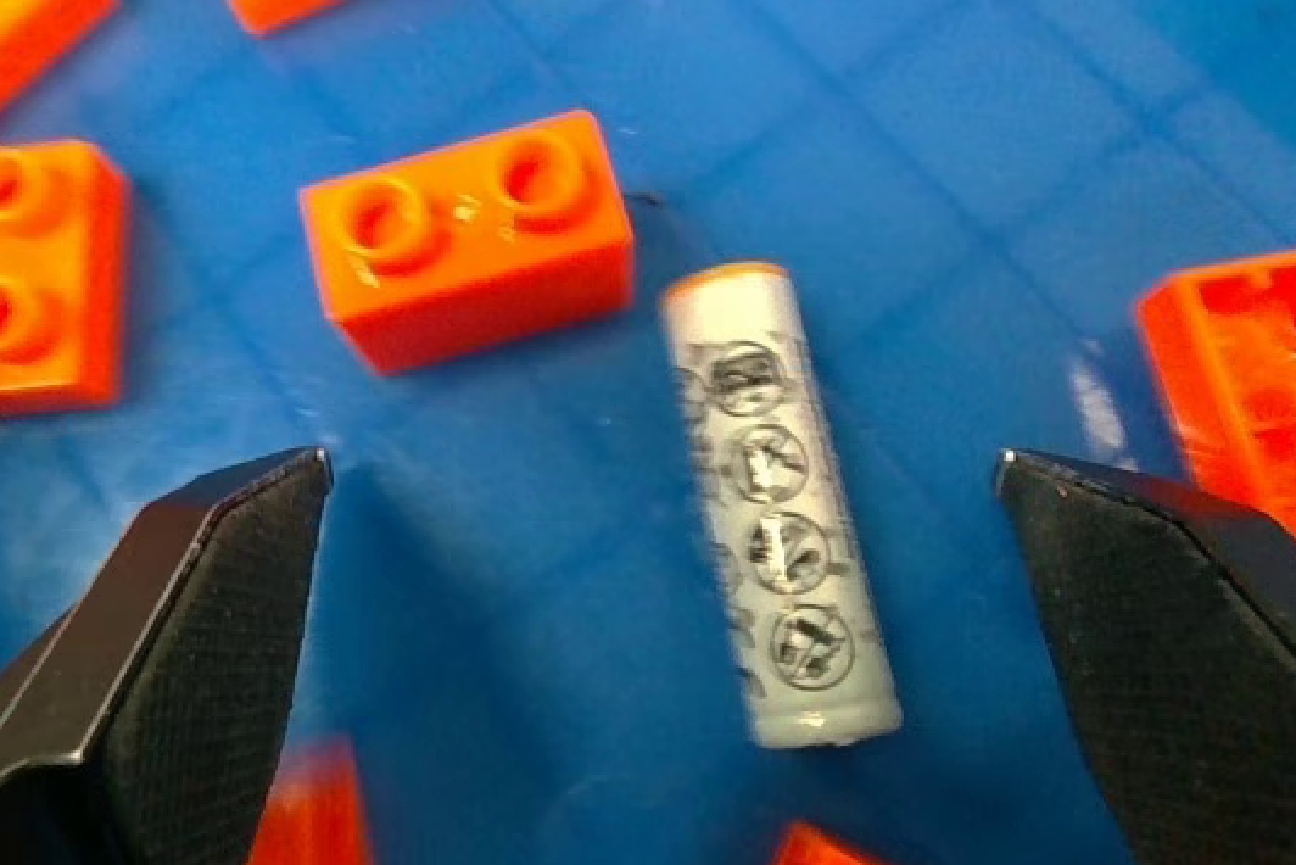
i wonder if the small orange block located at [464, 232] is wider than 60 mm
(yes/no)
no
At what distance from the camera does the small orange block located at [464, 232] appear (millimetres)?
The camera is 101 mm from the small orange block located at [464, 232].
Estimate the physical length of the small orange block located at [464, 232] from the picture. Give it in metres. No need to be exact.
Roughly 0.03 m at its longest.
